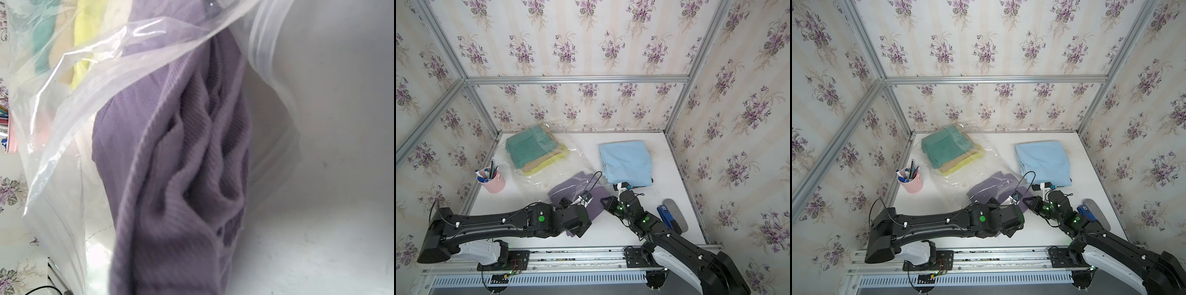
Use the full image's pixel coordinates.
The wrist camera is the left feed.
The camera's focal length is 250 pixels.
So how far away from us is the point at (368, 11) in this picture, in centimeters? about 12 cm
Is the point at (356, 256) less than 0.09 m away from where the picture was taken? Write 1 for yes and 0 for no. 0
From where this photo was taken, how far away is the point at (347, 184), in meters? about 0.14 m
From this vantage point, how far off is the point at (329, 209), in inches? about 6 in
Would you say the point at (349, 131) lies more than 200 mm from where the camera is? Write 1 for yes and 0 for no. 0
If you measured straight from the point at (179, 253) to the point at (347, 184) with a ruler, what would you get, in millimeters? about 97 mm
